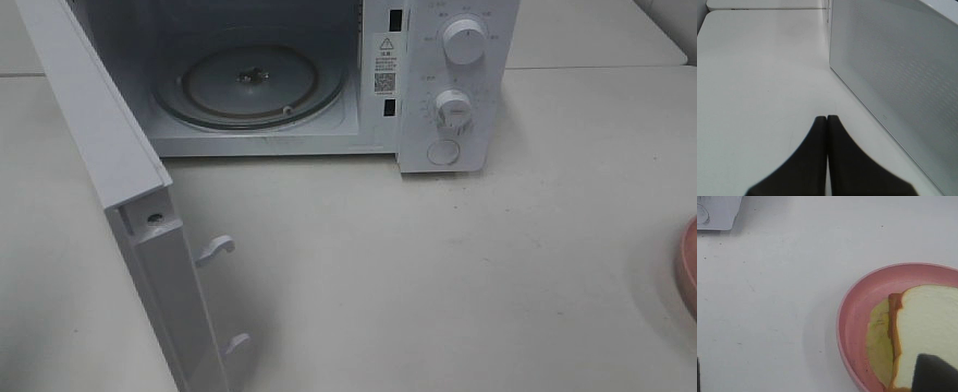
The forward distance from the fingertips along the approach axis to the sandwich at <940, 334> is 22 cm.
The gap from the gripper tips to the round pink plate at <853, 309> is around 31 cm.
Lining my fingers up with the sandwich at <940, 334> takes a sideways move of 14 cm right.
